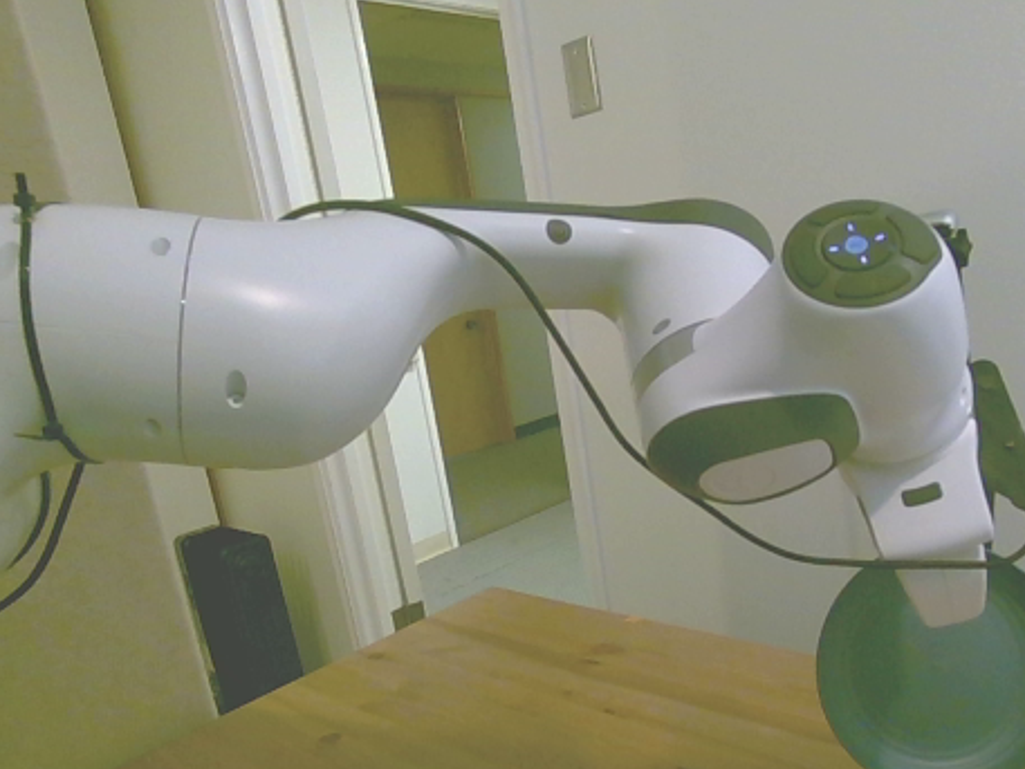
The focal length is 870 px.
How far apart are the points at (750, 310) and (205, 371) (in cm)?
24.0
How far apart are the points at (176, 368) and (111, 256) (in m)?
0.047
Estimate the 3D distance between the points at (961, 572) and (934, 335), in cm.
16.2
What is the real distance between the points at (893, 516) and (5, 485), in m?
0.422
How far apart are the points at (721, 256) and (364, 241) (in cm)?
18.8
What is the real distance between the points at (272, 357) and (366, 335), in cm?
4.0
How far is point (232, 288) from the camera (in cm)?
34.4
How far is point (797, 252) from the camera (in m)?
0.402
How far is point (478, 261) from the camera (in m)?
0.448
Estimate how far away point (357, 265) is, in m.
0.379
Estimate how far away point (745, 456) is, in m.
0.428
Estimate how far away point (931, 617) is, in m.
0.532
